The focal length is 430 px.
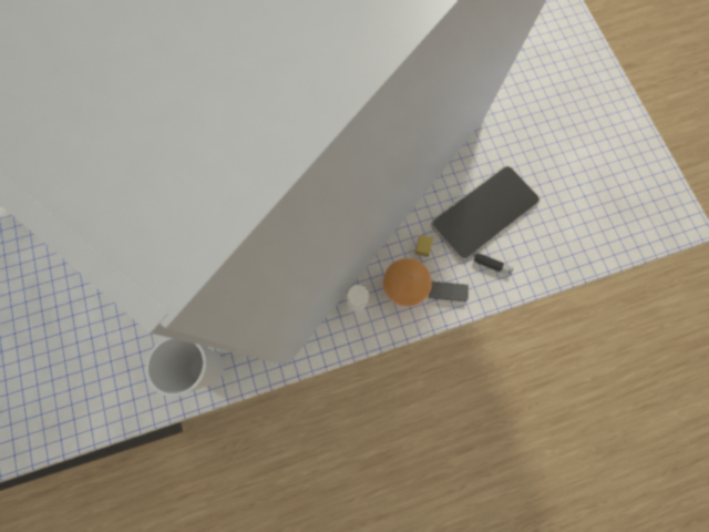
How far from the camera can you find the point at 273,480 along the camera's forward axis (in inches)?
48.53

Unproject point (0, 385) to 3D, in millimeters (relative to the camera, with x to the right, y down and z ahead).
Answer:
(-473, 159, 573)

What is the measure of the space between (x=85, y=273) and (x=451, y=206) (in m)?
0.530

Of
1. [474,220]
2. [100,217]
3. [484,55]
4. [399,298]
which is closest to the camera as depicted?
[100,217]

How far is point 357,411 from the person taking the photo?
4.213ft

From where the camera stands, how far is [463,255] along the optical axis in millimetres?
622

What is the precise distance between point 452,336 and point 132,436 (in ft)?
3.240

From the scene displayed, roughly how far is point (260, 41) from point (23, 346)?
58.8 centimetres

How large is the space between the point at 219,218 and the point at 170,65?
89 mm

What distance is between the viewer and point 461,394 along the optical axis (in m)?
1.302

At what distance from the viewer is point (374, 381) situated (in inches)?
51.47

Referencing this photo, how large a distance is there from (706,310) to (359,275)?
1366 mm

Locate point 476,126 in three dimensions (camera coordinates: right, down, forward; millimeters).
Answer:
(192, -218, 673)

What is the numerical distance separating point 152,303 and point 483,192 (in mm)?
555

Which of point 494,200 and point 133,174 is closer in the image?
point 133,174

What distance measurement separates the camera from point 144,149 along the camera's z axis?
0.207 m

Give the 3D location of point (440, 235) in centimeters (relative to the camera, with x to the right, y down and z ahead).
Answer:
(12.6, -4.5, 63.0)

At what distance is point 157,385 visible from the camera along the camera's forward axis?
0.477 metres

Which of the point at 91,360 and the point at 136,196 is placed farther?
the point at 91,360

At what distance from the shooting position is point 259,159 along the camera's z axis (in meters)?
0.207

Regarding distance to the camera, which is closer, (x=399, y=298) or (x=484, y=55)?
(x=484, y=55)

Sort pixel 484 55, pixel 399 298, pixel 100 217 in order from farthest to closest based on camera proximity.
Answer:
pixel 399 298 → pixel 484 55 → pixel 100 217

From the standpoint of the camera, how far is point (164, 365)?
510 millimetres
